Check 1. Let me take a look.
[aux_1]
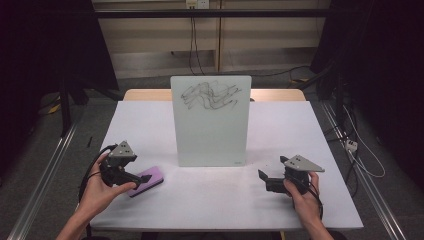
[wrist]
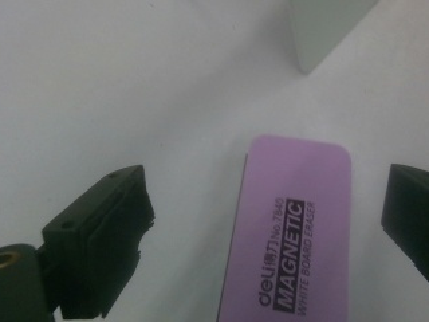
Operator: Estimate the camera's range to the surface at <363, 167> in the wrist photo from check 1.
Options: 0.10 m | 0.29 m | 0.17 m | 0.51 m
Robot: 0.17 m
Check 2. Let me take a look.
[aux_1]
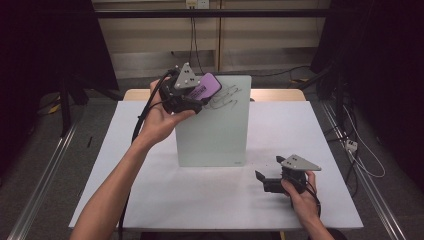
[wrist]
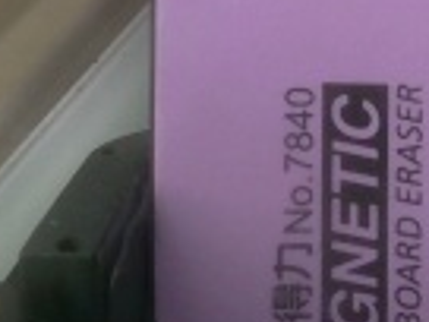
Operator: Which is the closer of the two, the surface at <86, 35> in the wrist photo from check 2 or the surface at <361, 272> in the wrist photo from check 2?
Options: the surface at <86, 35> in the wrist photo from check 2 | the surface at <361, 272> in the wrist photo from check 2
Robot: the surface at <361, 272> in the wrist photo from check 2
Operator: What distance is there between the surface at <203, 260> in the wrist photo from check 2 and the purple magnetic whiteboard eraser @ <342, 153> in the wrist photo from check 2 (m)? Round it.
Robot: 0.02 m
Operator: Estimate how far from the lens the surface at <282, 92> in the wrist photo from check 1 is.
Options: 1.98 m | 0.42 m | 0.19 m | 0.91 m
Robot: 0.19 m
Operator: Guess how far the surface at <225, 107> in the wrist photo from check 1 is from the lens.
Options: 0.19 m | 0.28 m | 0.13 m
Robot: 0.19 m
